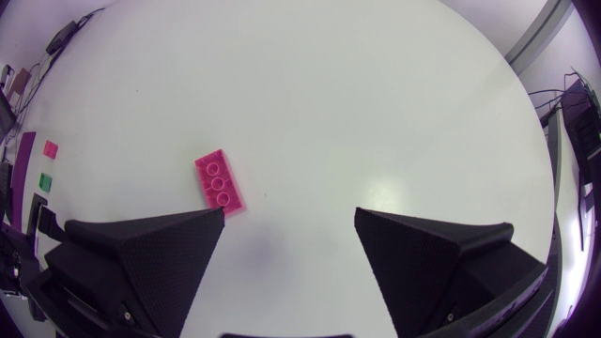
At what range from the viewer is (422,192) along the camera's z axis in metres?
0.210

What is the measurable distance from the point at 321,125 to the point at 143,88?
275 millimetres

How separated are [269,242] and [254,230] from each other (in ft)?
0.062

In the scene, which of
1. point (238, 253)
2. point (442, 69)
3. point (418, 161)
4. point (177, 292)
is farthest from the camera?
point (442, 69)

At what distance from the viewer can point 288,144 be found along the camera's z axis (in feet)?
0.749

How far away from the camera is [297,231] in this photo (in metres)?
0.200

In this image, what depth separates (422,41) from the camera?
293 millimetres

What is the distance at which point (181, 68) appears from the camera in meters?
0.269

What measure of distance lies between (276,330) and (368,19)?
1.541ft

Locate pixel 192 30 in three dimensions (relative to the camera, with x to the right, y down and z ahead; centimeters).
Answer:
(-17.6, -22.6, 30.0)

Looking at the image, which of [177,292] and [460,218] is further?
[460,218]

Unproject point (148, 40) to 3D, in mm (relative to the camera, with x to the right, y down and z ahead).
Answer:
(-282, -230, 302)

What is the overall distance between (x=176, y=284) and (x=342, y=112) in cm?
23.0

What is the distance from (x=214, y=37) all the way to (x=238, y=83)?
0.119 metres

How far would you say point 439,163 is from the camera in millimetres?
220

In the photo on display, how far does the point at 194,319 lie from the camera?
165mm

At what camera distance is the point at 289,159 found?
8.77 inches

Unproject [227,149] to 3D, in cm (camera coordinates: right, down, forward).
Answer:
(-7.1, -0.9, 22.7)

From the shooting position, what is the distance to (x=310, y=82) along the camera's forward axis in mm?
255

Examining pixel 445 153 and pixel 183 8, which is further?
pixel 183 8

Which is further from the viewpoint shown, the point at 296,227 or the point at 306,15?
the point at 306,15

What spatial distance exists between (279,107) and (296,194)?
10.2 cm

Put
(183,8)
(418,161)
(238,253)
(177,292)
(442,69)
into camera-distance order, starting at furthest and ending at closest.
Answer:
(183,8)
(442,69)
(418,161)
(238,253)
(177,292)
